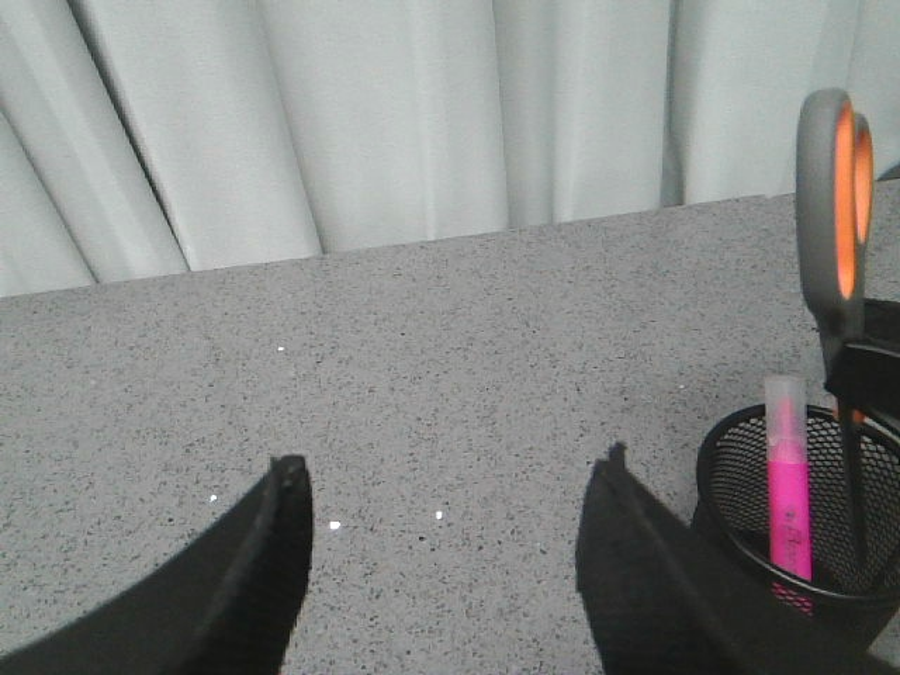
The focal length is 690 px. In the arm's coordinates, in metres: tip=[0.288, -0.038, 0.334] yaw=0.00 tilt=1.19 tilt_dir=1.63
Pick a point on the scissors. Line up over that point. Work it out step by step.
Scissors: at (833, 132)
Going straight down, the gripper lands: below the picture
Error right in the picture: about 0.113 m
Error up in the picture: about 0.124 m
Picture right, in the arm's axes = (cos(yaw), sin(yaw)) = (cos(0.00), sin(0.00)) = (1.000, 0.000)
Picture up, in the arm's axes = (-sin(yaw), cos(yaw)) = (0.000, 1.000)
Move = error right * picture right + error up * picture up = 0.113 * (1.000, 0.000) + 0.124 * (0.000, 1.000) = (0.113, 0.124) m
New position = tip + move = (0.288, -0.038) + (0.113, 0.124) = (0.401, 0.086) m
Distance to move = sqrt(0.113^2 + 0.124^2) = 0.168 m
Lined up before the move (within 0.02 m)? 0.168 >= 0.02, so no
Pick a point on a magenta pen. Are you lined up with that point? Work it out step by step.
Magenta pen: at (785, 390)
Going straight down, the gripper lands: below the picture
Error right in the picture: about 0.124 m
Error up in the picture: about 0.124 m
Picture right, in the arm's axes = (cos(yaw), sin(yaw)) = (cos(0.00), sin(0.00)) = (1.000, 0.000)
Picture up, in the arm's axes = (-sin(yaw), cos(yaw)) = (0.000, 1.000)
Move = error right * picture right + error up * picture up = 0.124 * (1.000, 0.000) + 0.124 * (0.000, 1.000) = (0.124, 0.124) m
New position = tip + move = (0.288, -0.038) + (0.124, 0.124) = (0.412, 0.086) m
Distance to move = sqrt(0.124^2 + 0.124^2) = 0.175 m
Lined up (within 0.02 m)? 0.175 >= 0.02, so no
